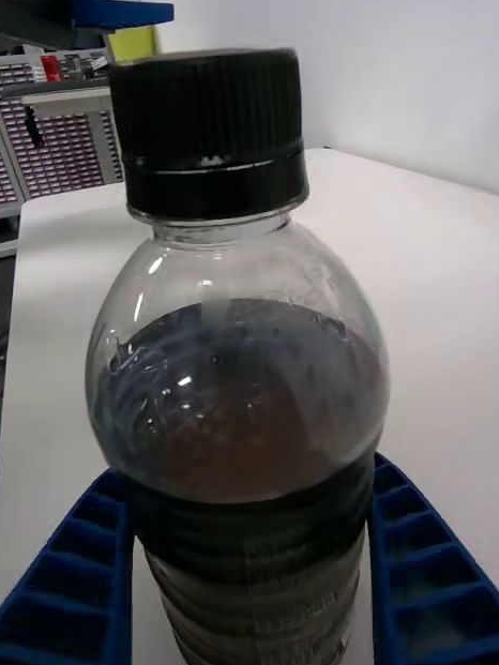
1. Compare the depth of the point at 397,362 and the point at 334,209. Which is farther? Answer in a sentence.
Of the point at 397,362 and the point at 334,209, the one with the larger depth is the point at 334,209.
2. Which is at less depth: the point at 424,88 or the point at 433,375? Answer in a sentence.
Depth-wise, of the point at 424,88 and the point at 433,375, the nearer is the point at 433,375.
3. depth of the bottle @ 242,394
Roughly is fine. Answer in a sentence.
Seen from the camera, the bottle @ 242,394 lies at a depth of 8 cm.
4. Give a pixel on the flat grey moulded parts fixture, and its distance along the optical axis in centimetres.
The camera can't see the flat grey moulded parts fixture from here.
